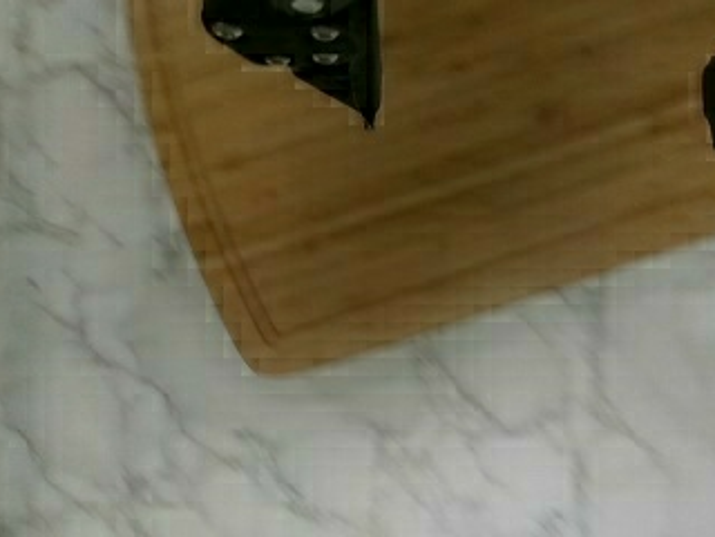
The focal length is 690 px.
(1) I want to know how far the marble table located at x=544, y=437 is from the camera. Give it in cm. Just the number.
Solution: 38.2
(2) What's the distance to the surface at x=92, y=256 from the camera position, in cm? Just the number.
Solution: 43.5
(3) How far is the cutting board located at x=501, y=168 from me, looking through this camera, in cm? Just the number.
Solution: 39.4
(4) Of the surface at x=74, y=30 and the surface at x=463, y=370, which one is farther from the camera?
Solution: surface at x=74, y=30
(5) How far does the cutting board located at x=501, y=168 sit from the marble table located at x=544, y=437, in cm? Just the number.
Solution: 15.4
